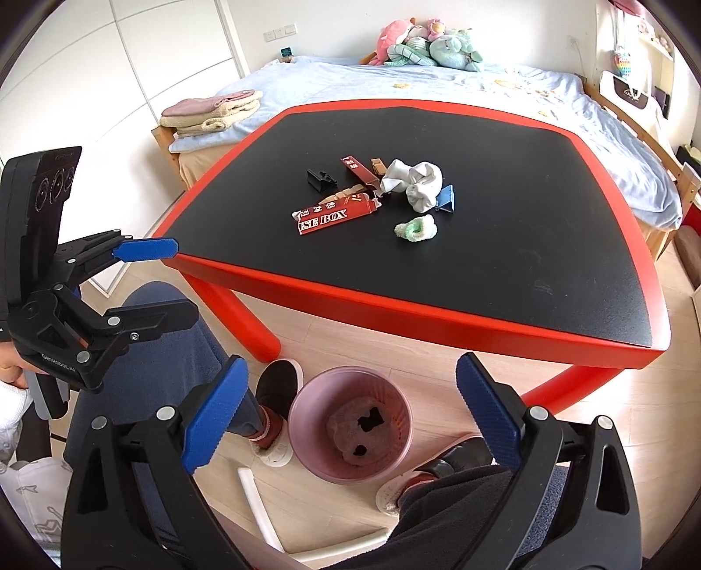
[request] How far away from the viewer does the point at column 360, row 250 sit?
[reply] 25.1 cm from the camera.
[request] Which one is closer up, the point at column 477, row 216 or the point at column 384, row 300?
[reply] That would be the point at column 384, row 300.
[request] How far does the camera sit from the point at column 253, row 140?
[reply] Maybe 48.7 cm.
